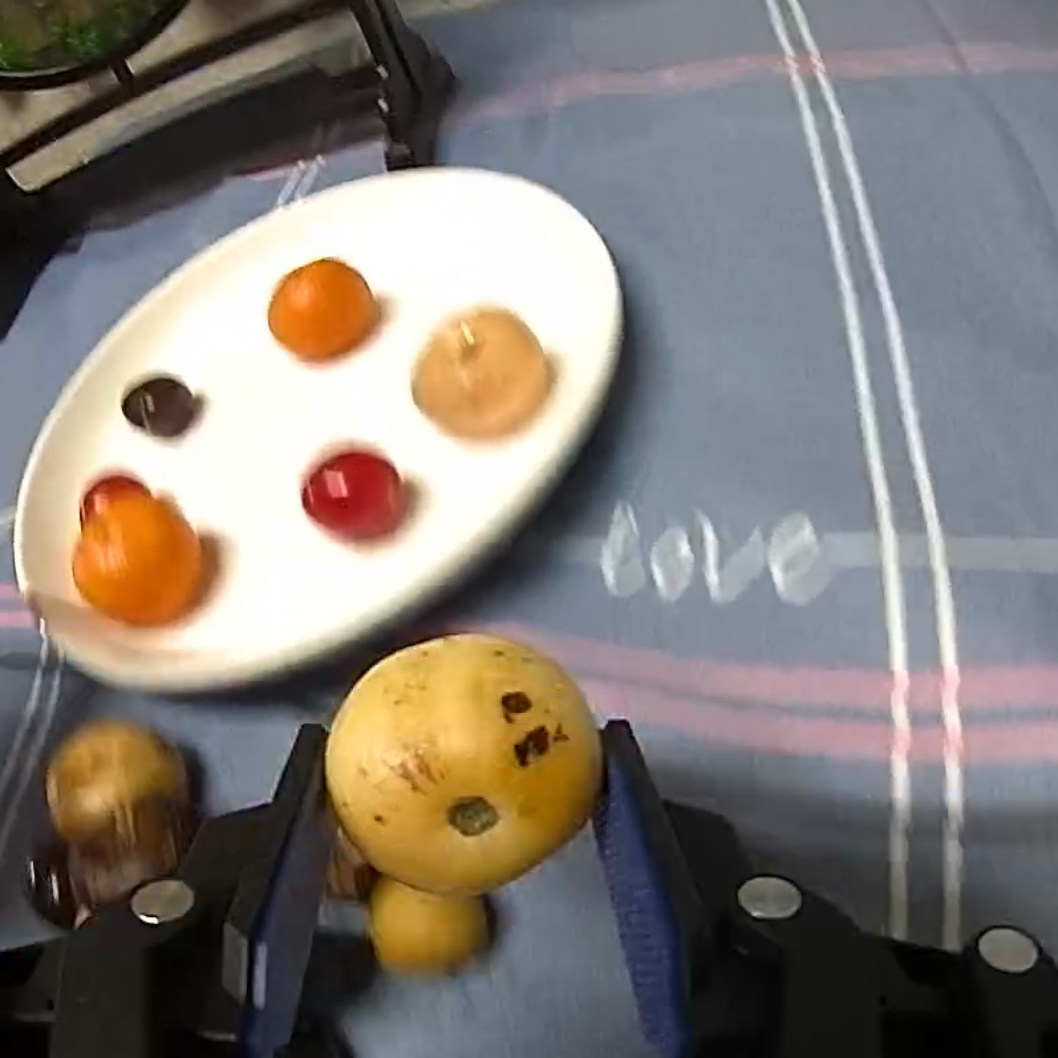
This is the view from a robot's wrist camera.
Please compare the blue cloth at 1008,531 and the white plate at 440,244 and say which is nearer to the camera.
The closer one is the blue cloth.
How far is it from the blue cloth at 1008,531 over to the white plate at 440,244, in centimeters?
Best guess: 25.4 cm.
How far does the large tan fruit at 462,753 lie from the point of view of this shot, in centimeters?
Maybe 10.2 cm.
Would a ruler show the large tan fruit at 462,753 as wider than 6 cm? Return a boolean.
False
